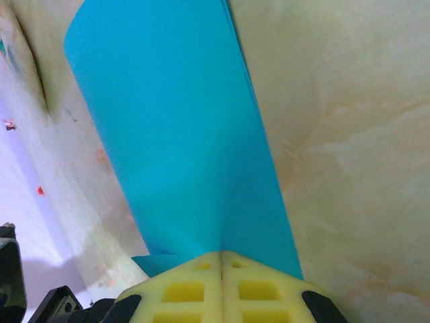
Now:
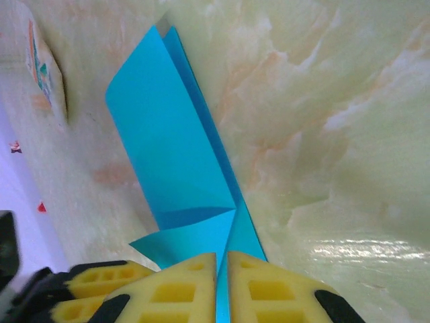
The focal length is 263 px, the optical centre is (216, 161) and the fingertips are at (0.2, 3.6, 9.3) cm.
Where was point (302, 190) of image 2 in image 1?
out of view
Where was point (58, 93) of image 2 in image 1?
[28, 79]
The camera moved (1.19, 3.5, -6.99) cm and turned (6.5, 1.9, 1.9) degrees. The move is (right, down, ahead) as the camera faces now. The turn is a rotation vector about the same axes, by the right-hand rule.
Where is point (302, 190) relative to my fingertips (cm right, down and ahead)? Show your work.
Same point in image 1: out of view, so can't triangulate
Estimated depth ~ 11.2 cm
Right of the camera = (x - centre x) * depth / focal length = (302 - 216) * 11.2 / 263 = 3.7 cm
Down from the camera = (y - centre y) * depth / focal length = (190 - 161) * 11.2 / 263 = 1.2 cm
From the fingertips = (right, down, depth) - fingertips = (3.7, 1.2, 11.2) - (0.2, 3.6, 9.3) = (3.5, -2.4, 1.9) cm
Would closing now pinch that exact spot? no
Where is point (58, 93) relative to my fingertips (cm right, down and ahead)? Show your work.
Same point in image 1: (28, 79)
Lens distortion: small
Without the rotation = (28, 79) rotated by (-6.5, -1.9, -1.9) degrees = (18, 115)
Parallax in x = 18 - 58 = -40 px
Pixels from centre = 18 - 216 = -198 px
Depth = (focal length * move right - pixels from centre * move ahead) / parallax = (263 * 1.19 - (-198) * (-6.99)) / (-40) = (312.97 - 1384.02) / (-40) = -1071.05 / (-40) = 26.8 cm
Right of the camera ~ -16.3 cm
Down from the camera ~ -7.1 cm
From the fingertips = (right, down, depth) - fingertips = (-16.3, -7.1, 26.8) - (0.2, 3.6, 9.3) = (-16.5, -10.7, 17.5) cm
Would closing now pinch that exact spot? no
